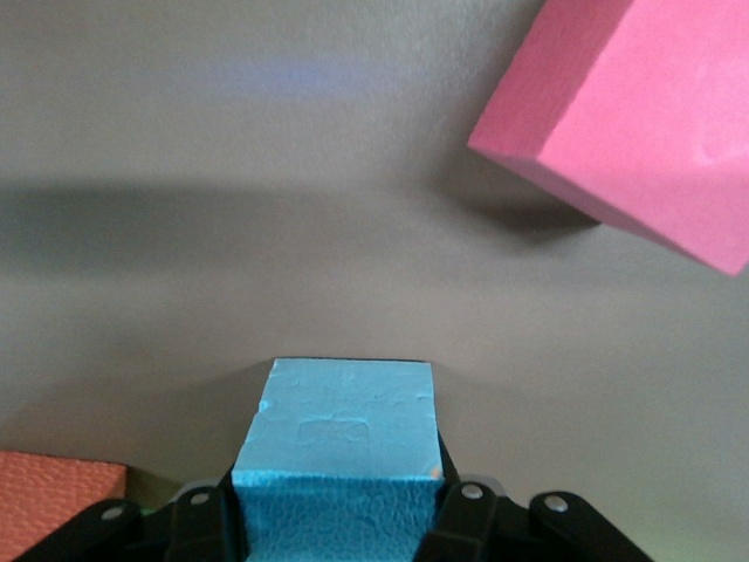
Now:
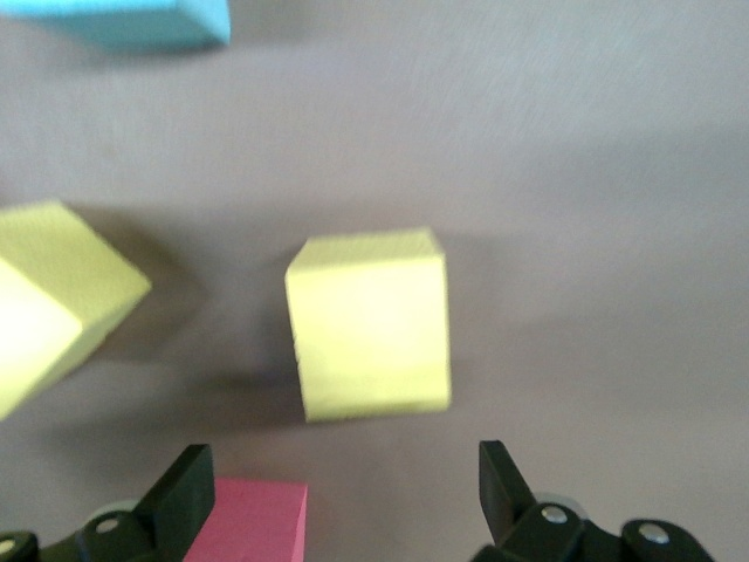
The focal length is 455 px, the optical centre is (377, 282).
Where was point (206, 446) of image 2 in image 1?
on the gripper
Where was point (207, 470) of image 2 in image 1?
on the gripper
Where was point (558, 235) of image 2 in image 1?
out of view
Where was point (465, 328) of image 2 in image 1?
out of view
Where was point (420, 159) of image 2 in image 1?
out of view
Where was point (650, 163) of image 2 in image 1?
out of view
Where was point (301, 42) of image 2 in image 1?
out of view
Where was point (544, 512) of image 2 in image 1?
on the gripper
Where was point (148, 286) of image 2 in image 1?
out of view
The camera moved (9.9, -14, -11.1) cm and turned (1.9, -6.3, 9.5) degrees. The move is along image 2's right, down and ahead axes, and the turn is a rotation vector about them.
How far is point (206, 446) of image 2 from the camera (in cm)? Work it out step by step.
Same point in image 1: it moves with the camera, so can't triangulate
Estimated depth ≈ 14.5 cm
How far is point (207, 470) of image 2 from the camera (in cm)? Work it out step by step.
Same point in image 1: it moves with the camera, so can't triangulate
Estimated depth ≈ 14.4 cm
